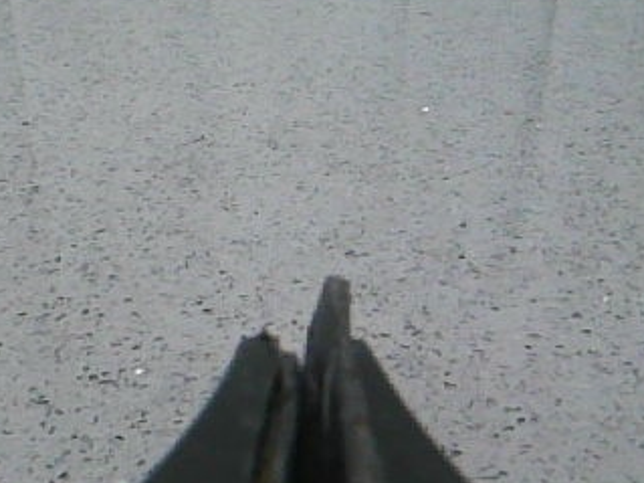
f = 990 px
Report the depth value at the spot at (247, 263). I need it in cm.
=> 29.1 cm.
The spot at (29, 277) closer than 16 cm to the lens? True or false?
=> False.
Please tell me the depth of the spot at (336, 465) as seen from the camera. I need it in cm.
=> 9.6 cm.
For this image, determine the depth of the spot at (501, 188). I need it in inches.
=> 13.2 in.
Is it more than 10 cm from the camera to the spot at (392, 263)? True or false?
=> True.
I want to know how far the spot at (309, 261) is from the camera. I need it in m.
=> 0.293 m.
